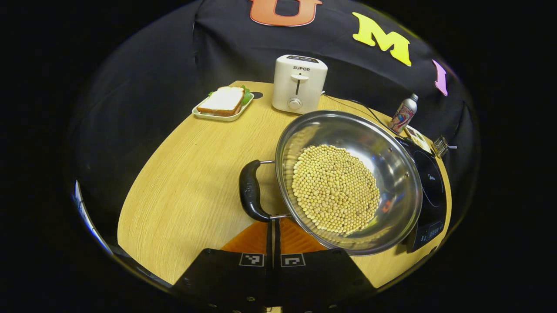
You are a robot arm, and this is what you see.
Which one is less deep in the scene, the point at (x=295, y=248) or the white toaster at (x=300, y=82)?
The point at (x=295, y=248) is closer to the camera.
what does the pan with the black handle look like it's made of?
it looks like it's made of shiny stainless steel.
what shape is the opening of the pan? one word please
round
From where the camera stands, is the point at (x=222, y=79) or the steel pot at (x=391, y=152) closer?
The nearer one is the steel pot at (x=391, y=152).
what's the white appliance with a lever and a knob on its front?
it's a toaster.
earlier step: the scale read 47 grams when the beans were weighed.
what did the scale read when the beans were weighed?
47 grams
